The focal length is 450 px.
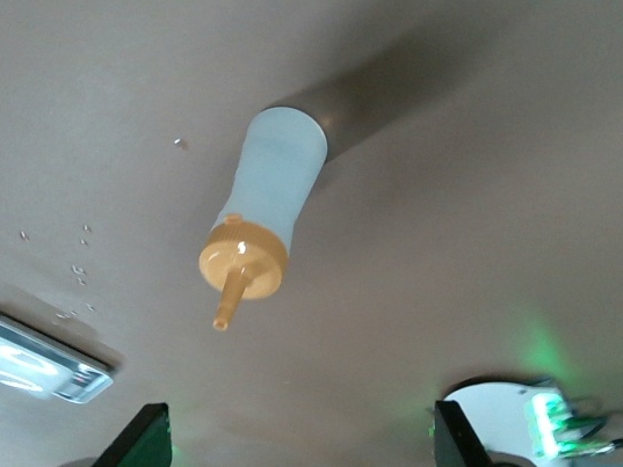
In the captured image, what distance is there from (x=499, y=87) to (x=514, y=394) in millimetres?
423

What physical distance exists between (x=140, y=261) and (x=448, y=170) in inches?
14.33

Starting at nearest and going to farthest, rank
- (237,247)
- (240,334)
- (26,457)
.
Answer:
(237,247) < (240,334) < (26,457)

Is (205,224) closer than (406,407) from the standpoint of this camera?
Yes

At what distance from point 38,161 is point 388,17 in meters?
0.365

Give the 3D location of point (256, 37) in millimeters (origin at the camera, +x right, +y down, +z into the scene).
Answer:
(-41, -147, 342)

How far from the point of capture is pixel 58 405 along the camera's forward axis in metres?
0.857

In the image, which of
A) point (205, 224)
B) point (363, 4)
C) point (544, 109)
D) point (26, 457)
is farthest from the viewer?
point (26, 457)

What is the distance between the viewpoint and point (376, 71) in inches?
13.58

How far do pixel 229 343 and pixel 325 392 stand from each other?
17.1 centimetres

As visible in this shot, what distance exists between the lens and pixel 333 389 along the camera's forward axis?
0.673m

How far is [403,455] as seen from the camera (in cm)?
79.9

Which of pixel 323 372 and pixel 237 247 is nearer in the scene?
pixel 237 247

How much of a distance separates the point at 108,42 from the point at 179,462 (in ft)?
2.977

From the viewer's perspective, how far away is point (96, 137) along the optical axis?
1.405 feet

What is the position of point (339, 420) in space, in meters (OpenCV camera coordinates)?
(0.047, 0.312, 0.738)

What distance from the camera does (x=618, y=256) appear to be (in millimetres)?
424

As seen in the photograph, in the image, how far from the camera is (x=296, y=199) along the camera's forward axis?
318 millimetres

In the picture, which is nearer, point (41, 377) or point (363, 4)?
point (363, 4)

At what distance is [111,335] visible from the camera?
661 mm

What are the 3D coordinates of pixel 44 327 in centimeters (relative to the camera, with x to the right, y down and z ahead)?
(-39.1, 13.8, 67.0)

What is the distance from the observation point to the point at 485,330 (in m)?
0.528

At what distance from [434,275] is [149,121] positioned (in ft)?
1.054
